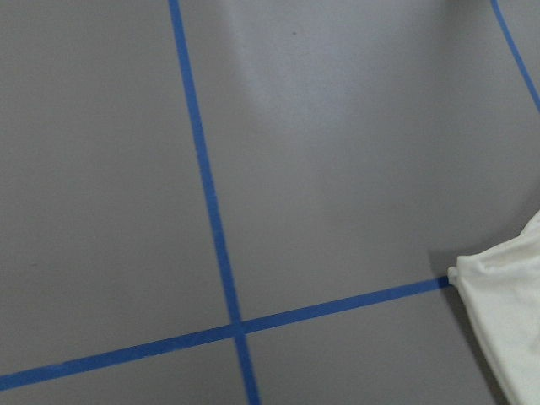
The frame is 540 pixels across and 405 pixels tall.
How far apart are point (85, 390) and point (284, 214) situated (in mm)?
205

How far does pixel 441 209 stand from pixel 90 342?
33.2cm

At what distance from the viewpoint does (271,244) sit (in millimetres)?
343

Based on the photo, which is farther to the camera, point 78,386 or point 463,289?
point 463,289

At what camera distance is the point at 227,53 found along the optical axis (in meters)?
0.394

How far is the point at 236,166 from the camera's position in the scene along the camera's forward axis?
35.9 cm

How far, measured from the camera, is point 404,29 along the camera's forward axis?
0.452 m

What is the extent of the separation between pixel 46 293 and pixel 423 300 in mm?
314

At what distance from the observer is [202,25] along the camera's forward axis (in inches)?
15.69

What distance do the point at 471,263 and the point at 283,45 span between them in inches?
11.26

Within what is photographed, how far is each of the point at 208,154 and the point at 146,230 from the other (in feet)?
0.287

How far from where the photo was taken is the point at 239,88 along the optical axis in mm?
384

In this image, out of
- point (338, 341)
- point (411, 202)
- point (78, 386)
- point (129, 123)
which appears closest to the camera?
point (78, 386)

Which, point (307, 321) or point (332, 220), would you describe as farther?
point (332, 220)

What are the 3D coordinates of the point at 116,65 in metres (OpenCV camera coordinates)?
(-0.144, -0.130, 0.366)

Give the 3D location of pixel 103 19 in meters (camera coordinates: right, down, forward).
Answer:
(-0.161, -0.178, 0.377)

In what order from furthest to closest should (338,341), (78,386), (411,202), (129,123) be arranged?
1. (411,202)
2. (129,123)
3. (338,341)
4. (78,386)

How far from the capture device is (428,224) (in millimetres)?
378

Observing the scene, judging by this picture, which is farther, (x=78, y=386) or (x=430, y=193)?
(x=430, y=193)

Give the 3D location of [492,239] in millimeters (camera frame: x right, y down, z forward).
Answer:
(217, 34, 384)

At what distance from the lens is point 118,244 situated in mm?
318

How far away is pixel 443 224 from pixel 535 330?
0.127 metres

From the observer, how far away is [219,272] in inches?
12.86
